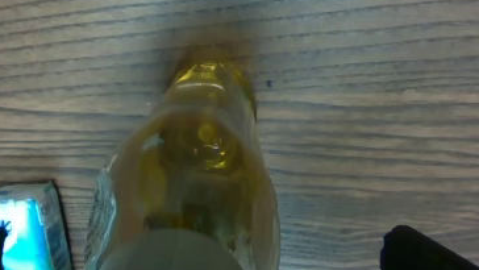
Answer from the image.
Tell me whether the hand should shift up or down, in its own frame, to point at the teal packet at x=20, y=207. Shift down.
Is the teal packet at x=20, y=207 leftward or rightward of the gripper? Hmm, left.
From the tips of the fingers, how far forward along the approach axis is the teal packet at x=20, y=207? Something like 0.09 m.
